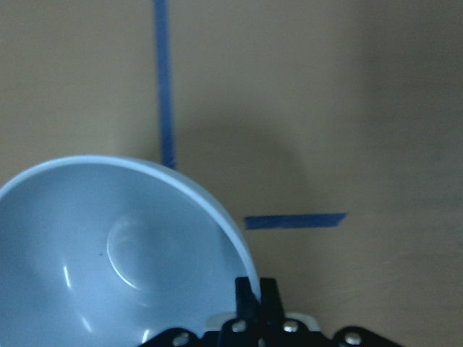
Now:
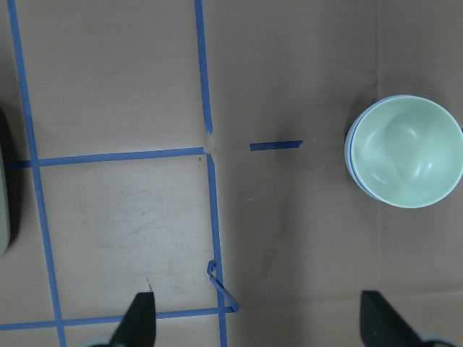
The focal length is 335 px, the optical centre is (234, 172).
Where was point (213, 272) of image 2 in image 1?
out of view
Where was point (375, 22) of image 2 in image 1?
out of view
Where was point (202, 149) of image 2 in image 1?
hidden
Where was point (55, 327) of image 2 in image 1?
out of view
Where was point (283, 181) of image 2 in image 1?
[307, 286]
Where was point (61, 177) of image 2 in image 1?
out of view
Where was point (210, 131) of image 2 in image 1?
hidden
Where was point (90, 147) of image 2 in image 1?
out of view
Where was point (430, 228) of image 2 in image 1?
out of view
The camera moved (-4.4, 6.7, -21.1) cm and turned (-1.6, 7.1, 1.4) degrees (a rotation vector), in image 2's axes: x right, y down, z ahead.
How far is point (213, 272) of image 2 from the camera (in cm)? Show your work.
Match in image 1: out of view, so can't triangulate
Depth ~ 48.9 cm
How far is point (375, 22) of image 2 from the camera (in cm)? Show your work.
Match in image 1: out of view, so can't triangulate
Depth ~ 44.6 cm
